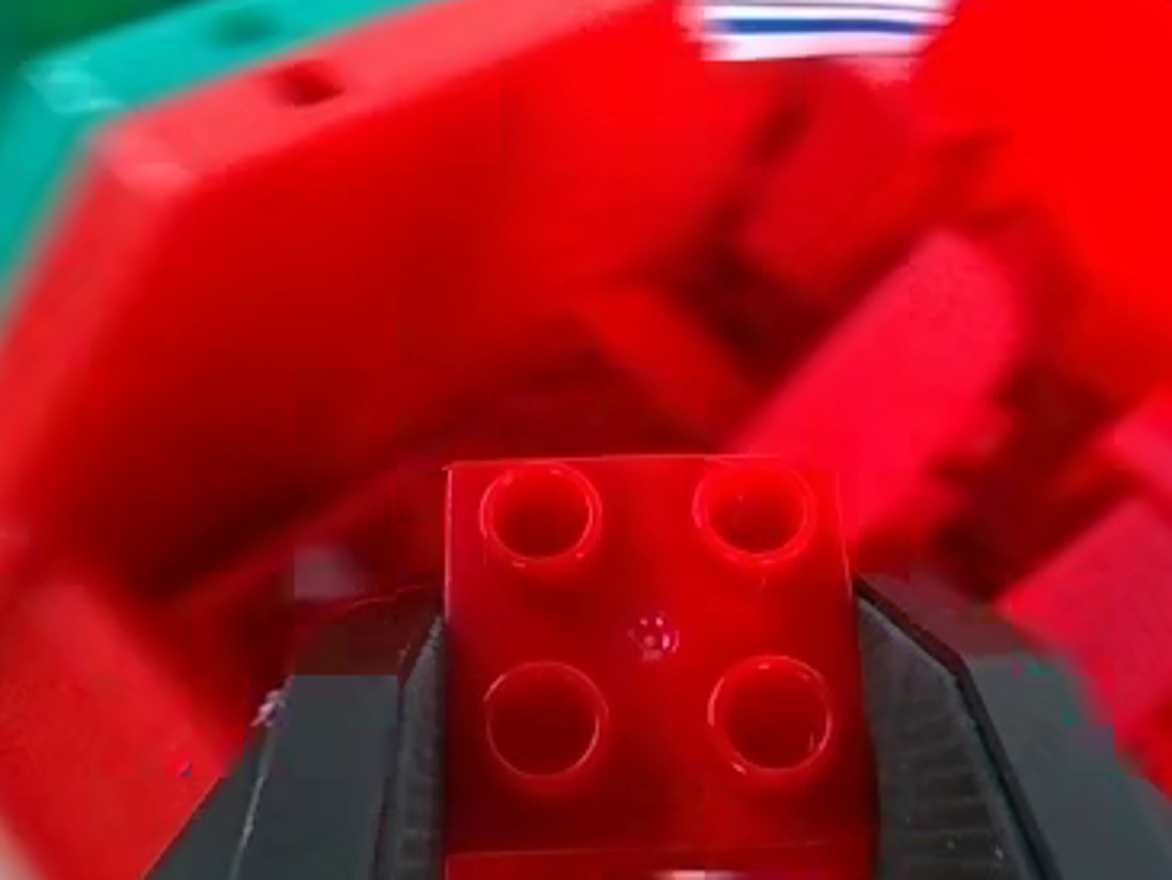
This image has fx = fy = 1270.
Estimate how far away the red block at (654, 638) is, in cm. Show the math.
True size ≈ 3.0 cm
Edges: (652, 455), (658, 861)
Apparent size = √((658 - 652)² + (861 - 455)²) = 406 px
Depth = focal length · true size / apparent size = 1270 · 3.0 / 406 = 9.4 cm
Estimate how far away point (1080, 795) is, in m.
0.065
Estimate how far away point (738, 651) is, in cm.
9.2
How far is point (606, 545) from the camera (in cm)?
9.4
